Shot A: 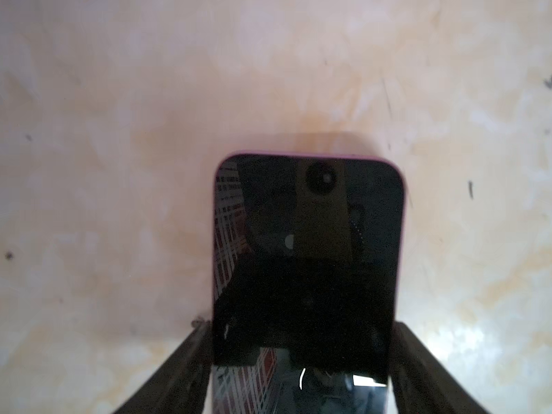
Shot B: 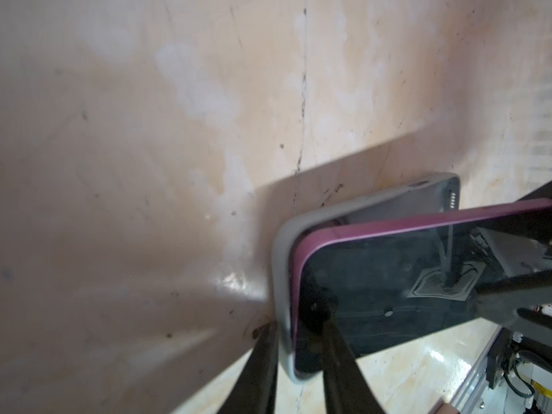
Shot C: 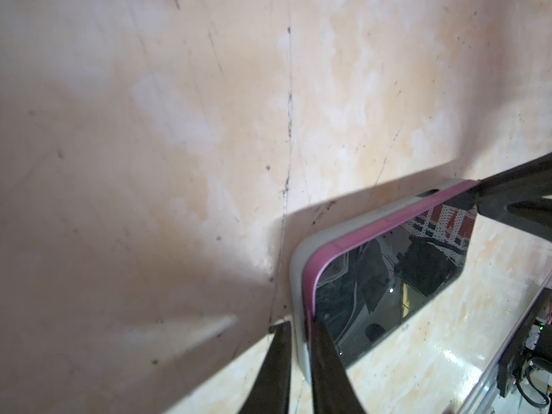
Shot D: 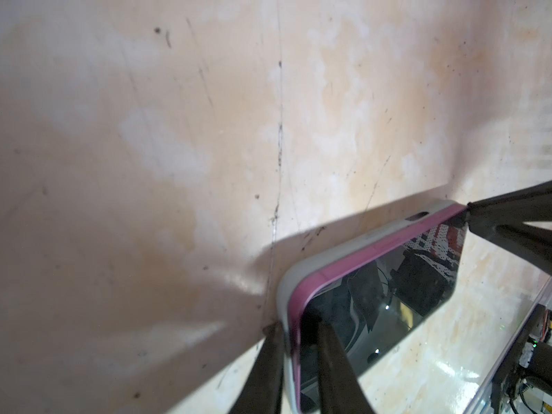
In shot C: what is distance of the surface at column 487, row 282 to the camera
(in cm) Roughly 22 cm
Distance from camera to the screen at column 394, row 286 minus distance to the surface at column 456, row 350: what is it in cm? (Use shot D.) Roughly -10 cm
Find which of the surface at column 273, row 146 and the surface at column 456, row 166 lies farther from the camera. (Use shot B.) The surface at column 456, row 166
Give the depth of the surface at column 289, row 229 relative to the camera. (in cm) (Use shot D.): Roughly 10 cm
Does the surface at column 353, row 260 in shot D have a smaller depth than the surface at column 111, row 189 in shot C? No
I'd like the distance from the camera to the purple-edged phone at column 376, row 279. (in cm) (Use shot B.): Roughly 10 cm
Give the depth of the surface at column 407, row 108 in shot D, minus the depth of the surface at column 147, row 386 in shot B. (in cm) 4 cm
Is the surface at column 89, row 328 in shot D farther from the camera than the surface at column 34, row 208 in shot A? No
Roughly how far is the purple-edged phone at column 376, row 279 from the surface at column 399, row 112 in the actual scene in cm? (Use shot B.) Roughly 8 cm
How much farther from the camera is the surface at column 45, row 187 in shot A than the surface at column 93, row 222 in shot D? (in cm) 3 cm
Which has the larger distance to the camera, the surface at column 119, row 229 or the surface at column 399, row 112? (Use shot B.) The surface at column 399, row 112
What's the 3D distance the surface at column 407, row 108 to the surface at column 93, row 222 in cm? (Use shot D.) Roughly 14 cm
